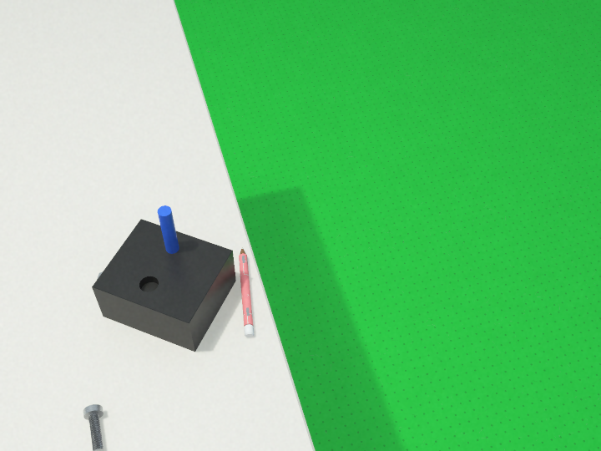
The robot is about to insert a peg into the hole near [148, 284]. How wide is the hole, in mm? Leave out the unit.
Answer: 16
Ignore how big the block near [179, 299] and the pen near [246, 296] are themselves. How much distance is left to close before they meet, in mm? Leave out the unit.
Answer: 4
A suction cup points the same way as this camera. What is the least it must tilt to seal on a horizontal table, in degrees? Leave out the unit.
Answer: 39
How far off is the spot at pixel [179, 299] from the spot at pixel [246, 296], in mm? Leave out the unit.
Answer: 70
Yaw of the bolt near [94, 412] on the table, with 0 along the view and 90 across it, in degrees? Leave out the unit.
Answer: 17
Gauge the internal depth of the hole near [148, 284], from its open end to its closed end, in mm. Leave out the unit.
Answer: 9
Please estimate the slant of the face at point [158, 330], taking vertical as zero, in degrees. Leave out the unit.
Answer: 0
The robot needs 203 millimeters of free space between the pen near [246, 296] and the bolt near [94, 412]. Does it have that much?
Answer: no
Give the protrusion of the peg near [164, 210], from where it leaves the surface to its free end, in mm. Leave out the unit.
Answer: 50
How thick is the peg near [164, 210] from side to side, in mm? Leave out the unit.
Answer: 11
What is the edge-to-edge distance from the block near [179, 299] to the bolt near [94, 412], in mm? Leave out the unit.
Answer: 75
